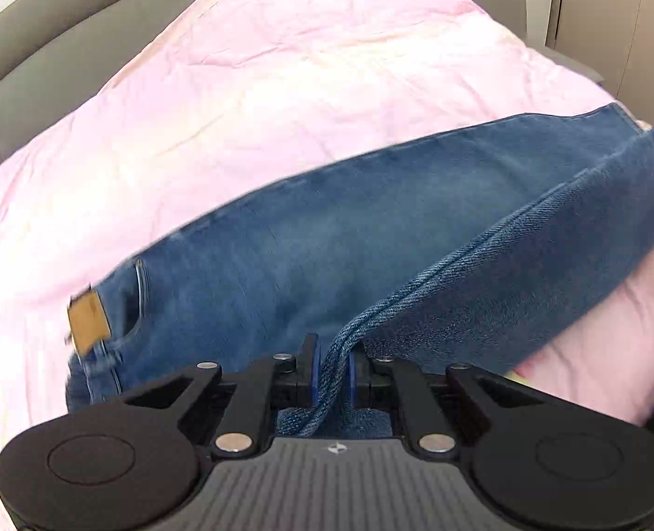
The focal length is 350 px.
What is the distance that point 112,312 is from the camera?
0.283 m

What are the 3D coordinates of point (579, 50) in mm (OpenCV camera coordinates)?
(1300, -1109, 1165)

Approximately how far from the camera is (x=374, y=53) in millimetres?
607

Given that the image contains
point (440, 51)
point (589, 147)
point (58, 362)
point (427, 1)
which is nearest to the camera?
point (58, 362)

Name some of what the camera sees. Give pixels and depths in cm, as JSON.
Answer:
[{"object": "pink bed cover", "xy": [266, 66], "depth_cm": 62.5}]

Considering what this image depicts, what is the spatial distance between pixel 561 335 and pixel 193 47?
94.1 cm

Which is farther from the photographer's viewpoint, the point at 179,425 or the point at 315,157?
the point at 315,157

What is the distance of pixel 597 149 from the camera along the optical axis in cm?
37.9

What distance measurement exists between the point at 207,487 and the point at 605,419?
0.278 ft

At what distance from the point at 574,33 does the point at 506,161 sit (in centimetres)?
164.7

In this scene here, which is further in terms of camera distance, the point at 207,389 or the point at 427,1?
the point at 427,1

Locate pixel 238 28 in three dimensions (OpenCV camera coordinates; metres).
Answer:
(-0.223, -0.583, 0.690)

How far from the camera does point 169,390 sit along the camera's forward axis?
85 mm

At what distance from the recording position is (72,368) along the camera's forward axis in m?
0.264

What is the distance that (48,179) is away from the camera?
20.98 inches

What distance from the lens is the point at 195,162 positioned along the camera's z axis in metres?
0.477

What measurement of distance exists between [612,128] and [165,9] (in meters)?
1.198

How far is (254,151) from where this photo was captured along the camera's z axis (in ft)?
1.536
